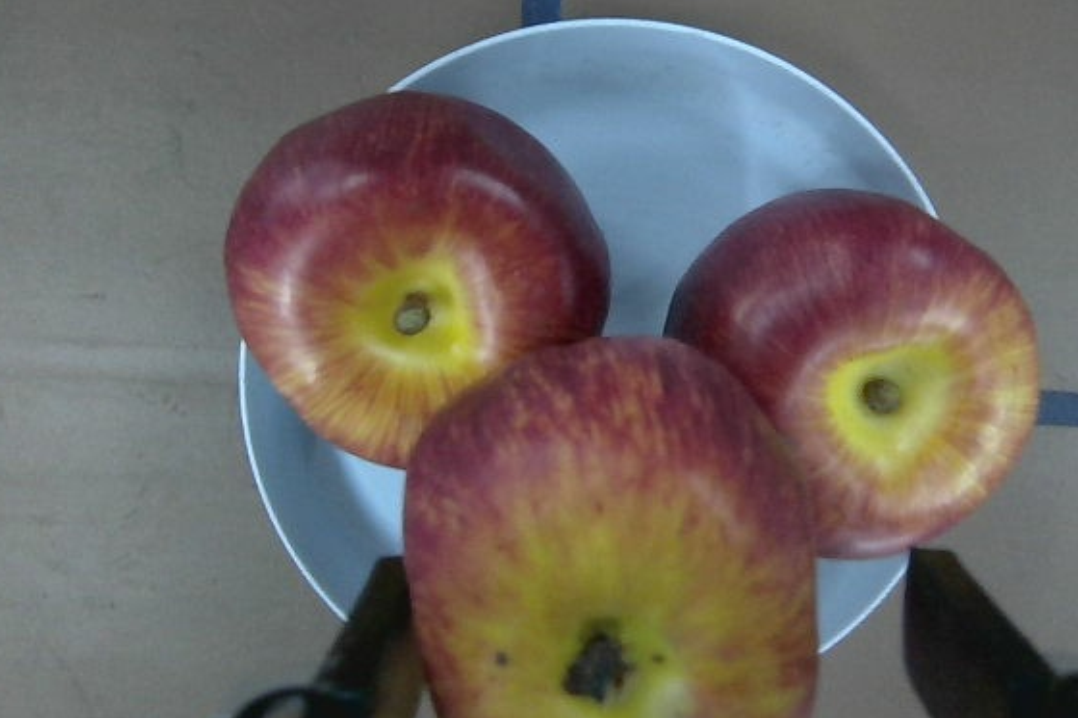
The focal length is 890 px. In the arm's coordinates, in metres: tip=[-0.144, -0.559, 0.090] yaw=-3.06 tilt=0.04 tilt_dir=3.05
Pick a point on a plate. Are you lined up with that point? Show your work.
Plate: pixel (682, 126)
Where the gripper would land: (629, 436)
Gap right in the image ~ 0.014 m
Gap up in the image ~ 0.085 m
Image right, in the arm's axes = (cos(yaw), sin(yaw)) = (cos(-3.06), sin(-3.06)) = (-0.997, -0.082)
Image up, in the arm's axes = (-sin(yaw), cos(yaw)) = (0.082, -0.997)
Move = gap right * image right + gap up * image up = 0.014 * (-0.997, -0.082) + 0.085 * (0.082, -0.997) = (-0.007, -0.086) m
Target = tip + move = (-0.144, -0.559) + (-0.007, -0.086) = (-0.151, -0.645) m
Distance to move = sqrt((-0.007)**2 + (-0.086)**2) = 0.086 m
Lined up (within 0.02 m)? 0.086 >= 0.02, so no
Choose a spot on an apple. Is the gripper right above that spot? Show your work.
Apple: pixel (611, 547)
Where the gripper would land: (629, 436)
Gap right in the image ~ -0.011 m
Gap up in the image ~ 0.027 m, ignoring height (the point only appears below the landing spot because of the viewpoint)
Image right, in the arm's axes = (cos(yaw), sin(yaw)) = (cos(-3.06), sin(-3.06)) = (-0.997, -0.082)
Image up, in the arm's axes = (-sin(yaw), cos(yaw)) = (0.082, -0.997)
Move = gap right * image right + gap up * image up = -0.011 * (-0.997, -0.082) + 0.027 * (0.082, -0.997) = (0.013, -0.026) m
Target = tip + move = (-0.144, -0.559) + (0.013, -0.026) = (-0.131, -0.585) m
Distance to move = sqrt(0.013**2 + (-0.026)**2) = 0.029 m
Lined up (within 0.02 m)? 0.029 >= 0.02, so no
